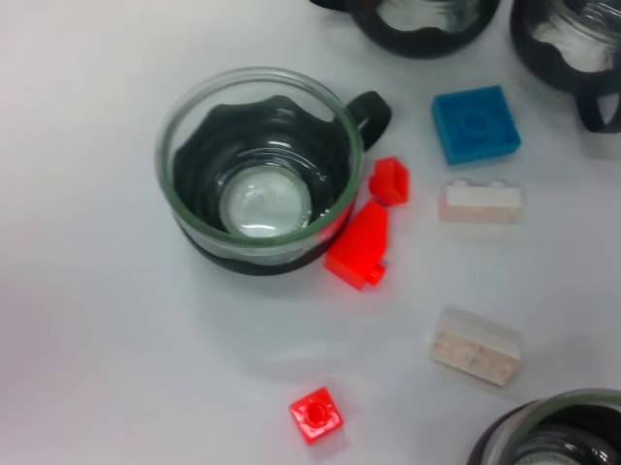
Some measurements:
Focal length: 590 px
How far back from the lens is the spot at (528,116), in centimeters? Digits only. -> 27.4
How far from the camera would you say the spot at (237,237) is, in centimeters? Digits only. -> 20.3
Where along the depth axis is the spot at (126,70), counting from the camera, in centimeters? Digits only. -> 27.8
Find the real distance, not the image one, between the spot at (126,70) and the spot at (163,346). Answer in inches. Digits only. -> 5.3
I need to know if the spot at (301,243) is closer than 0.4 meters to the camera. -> Yes
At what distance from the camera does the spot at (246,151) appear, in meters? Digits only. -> 0.249
